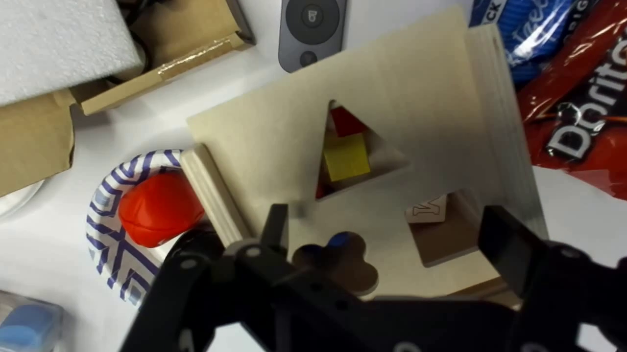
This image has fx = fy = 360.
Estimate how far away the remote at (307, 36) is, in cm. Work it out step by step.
True size ≈ 4.7 cm
Endpoints: (279, 36), (343, 36)
Size in the image = 343 − 279 = 64 px
Depth = focal length × true size ÷ size in the image = 360 × 4.7 ÷ 64 = 26.4 cm
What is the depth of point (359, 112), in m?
0.162
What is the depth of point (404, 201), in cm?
17.6
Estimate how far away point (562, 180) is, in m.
0.297
